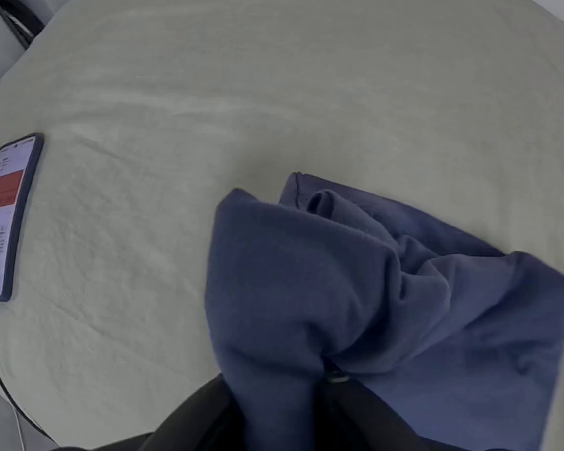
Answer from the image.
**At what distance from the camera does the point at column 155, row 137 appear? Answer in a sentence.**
The point at column 155, row 137 has a depth from the camera of 19.6 centimeters.

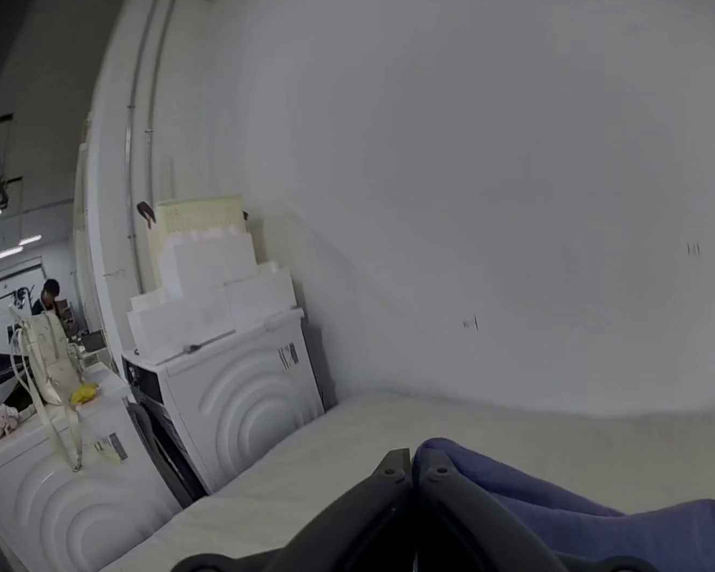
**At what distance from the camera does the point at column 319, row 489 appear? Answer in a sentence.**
The point at column 319, row 489 has a depth from the camera of 59.7 centimeters.

